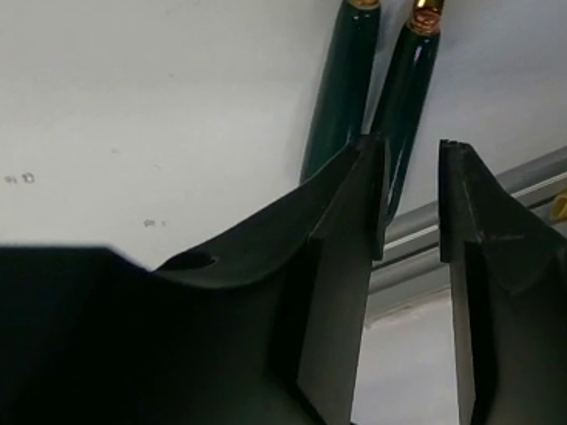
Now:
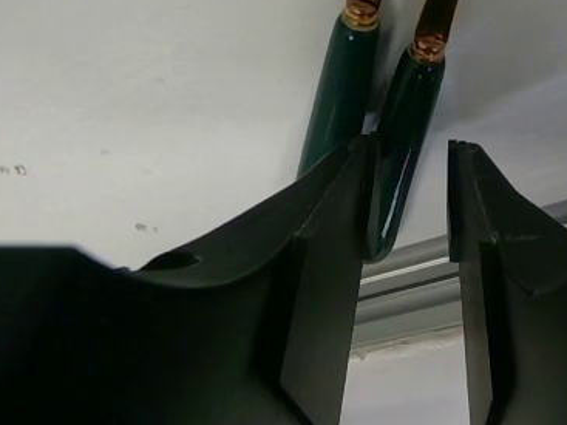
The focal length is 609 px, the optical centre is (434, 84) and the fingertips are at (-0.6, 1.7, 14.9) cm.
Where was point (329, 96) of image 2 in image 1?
[336, 74]
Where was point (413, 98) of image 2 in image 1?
[413, 68]
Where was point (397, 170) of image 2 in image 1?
[399, 143]
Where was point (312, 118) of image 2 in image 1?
[320, 95]
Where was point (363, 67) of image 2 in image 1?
[367, 41]
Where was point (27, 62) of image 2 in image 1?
[36, 69]
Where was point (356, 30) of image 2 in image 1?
[360, 9]
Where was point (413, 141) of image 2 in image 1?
[412, 110]
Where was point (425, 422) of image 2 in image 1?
[431, 385]
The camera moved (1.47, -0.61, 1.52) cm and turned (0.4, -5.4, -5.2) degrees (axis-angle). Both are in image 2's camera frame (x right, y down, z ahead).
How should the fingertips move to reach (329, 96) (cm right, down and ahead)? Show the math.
Match in image 1: (336, 74)
Lens distortion: small
With the camera's turn undone = (336, 74) rotated by (-0.4, 5.4, 5.2) degrees = (395, 72)
Shift in x = 395 − 329 = 66 px
Pixels from centre = 395 − 434 = -39 px
Depth = (focal length × move right − pixels from centre × move ahead) ÷ shift = (609 × 1.47 − (-39) × 1.52) ÷ 66 = (895.23 − (-59.28)) ÷ 66 = 954.51 ÷ 66 = 14.5 cm
Right of the camera = (x − centre x) × depth ÷ focal length = (329 − 434) × 14.5 ÷ 609 = -2.5 cm
Down from the camera = (y − centre y) × depth ÷ focal length = (96 − 84) × 14.5 ÷ 609 = 0.3 cm
Offset = (right, down, depth) − fingertips = (-2.5, 0.3, 14.5) − (-0.6, 1.7, 14.9) = (-1.9, -1.4, -0.4) cm
Between the fingers? maybe
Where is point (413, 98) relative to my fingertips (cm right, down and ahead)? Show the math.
Match in image 1: (413, 68)
Lens distortion: small
With the camera's turn undone = (413, 68) rotated by (-0.4, 5.4, 5.2) degrees = (472, 73)
Shift in x = 472 − 413 = 59 px
Pixels from centre = 472 − 434 = 38 px
Depth = (focal length × move right − pixels from centre × move ahead) ÷ shift = (609 × 1.47 − 38 × 1.52) ÷ 59 = (895.23 − 57.76) ÷ 59 = 837.47 ÷ 59 = 14.2 cm
Right of the camera = (x − centre x) × depth ÷ focal length = (413 − 434) × 14.2 ÷ 609 = -0.5 cm
Down from the camera = (y − centre y) × depth ÷ focal length = (98 − 84) × 14.2 ÷ 609 = 0.3 cm
Offset = (right, down, depth) − fingertips = (-0.5, 0.3, 14.2) − (-0.6, 1.7, 14.9) = (0.1, -1.4, -0.7) cm
Between the fingers? maybe
